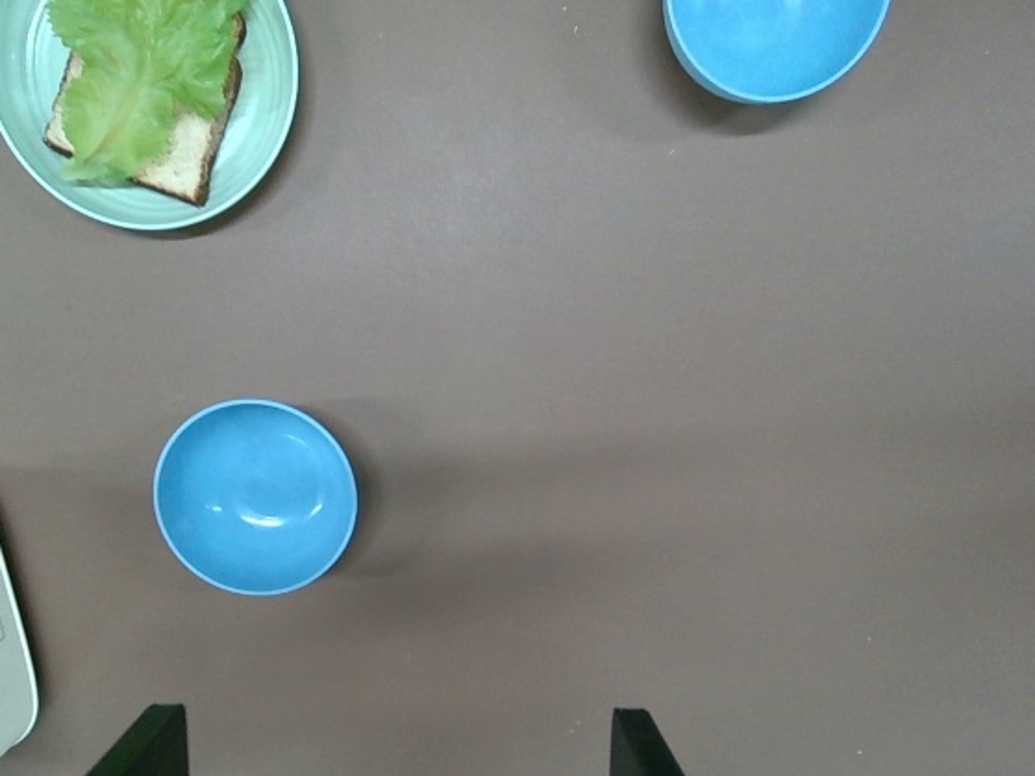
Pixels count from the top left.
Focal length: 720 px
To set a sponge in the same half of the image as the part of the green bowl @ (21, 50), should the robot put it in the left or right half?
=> left
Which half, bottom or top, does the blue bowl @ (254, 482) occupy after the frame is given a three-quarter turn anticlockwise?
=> top
